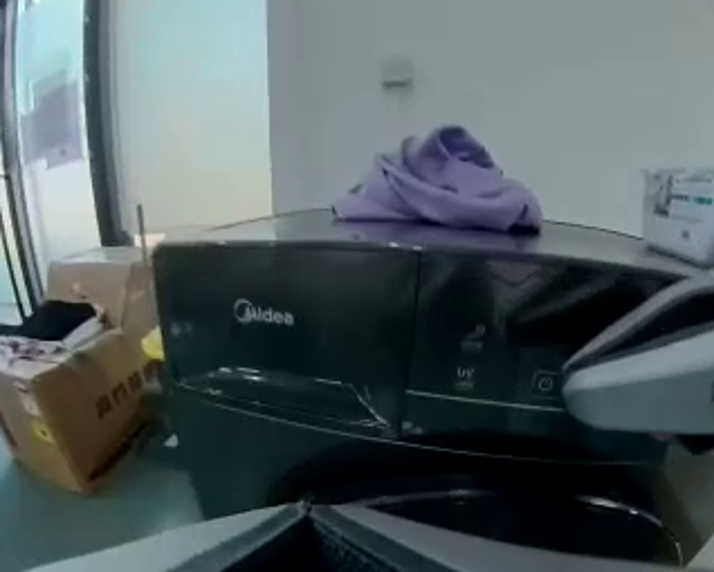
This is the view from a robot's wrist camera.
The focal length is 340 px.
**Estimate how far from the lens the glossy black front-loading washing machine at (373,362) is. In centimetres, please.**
~21.6cm.

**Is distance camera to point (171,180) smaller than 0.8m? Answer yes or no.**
No.

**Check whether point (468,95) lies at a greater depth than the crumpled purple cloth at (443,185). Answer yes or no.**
Yes.

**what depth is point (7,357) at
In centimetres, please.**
~70.1cm.

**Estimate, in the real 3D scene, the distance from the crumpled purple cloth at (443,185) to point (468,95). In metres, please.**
~0.757m.

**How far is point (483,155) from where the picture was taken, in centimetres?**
~37.4cm.

